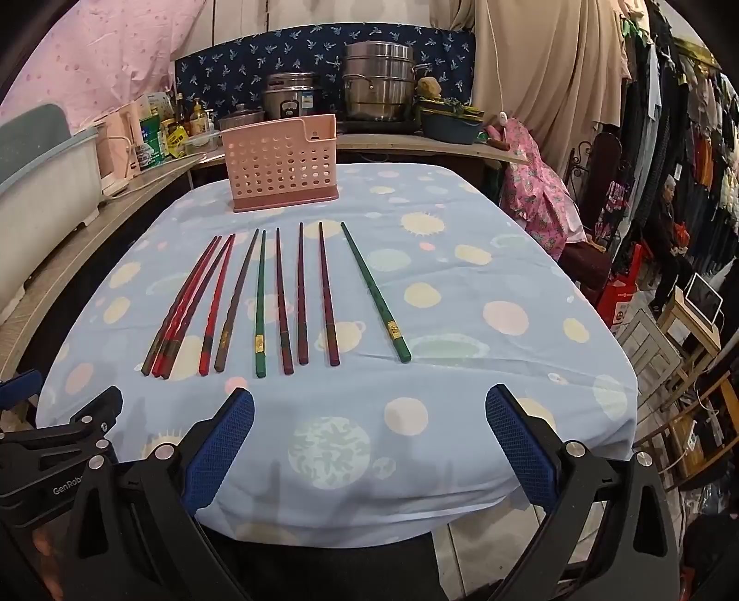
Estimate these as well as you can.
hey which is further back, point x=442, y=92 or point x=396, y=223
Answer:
Point x=442, y=92
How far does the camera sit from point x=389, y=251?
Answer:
336 millimetres
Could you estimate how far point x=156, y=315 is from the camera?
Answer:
252 millimetres
